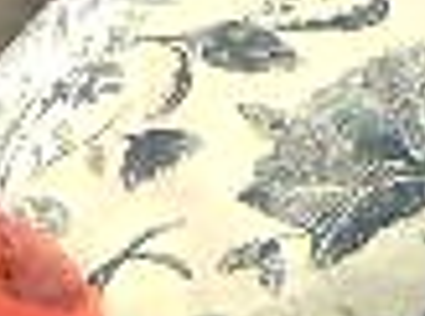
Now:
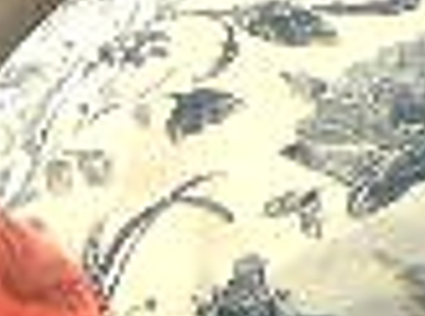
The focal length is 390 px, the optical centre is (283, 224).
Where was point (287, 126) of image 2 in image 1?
[244, 168]
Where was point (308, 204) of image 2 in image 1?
[268, 255]
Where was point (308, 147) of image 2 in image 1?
[267, 191]
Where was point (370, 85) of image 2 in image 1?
[333, 115]
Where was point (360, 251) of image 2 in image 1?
[324, 306]
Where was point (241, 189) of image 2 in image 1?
[198, 239]
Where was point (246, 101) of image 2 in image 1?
[201, 139]
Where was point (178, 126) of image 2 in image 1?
[132, 171]
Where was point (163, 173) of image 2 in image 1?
[119, 224]
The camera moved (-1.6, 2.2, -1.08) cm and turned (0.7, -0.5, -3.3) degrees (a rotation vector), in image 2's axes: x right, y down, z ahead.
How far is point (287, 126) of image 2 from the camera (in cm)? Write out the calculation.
In image 1: (244, 168)
Lens distortion: small
With the camera's turn undone = (244, 168) rotated by (-0.7, 0.5, 3.3) degrees = (251, 171)
Disparity in y = 171 - 126 = 45 px
Pixels from centre = 171 - 224 = -53 px
Depth = (focal length * move down - pixels from centre * move ahead) / disparity = (390 * 2.2 - (-53) * (-1.08)) / 45 = (858 - 57.24) / 45 = 800.76 / 45 = 17.8 cm
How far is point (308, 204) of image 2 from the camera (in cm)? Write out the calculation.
In image 1: (268, 255)
Lens distortion: small
With the camera's turn undone = (268, 255) rotated by (-0.7, 0.5, 3.3) degrees = (269, 259)
Disparity in y = 259 - 204 = 55 px
Pixels from centre = 259 - 224 = 35 px
Depth = (focal length * move down - pixels from centre * move ahead) / disparity = (390 * 2.2 - 35 * (-1.08)) / 55 = (858 - (-37.8)) / 55 = 895.8 / 55 = 16.3 cm
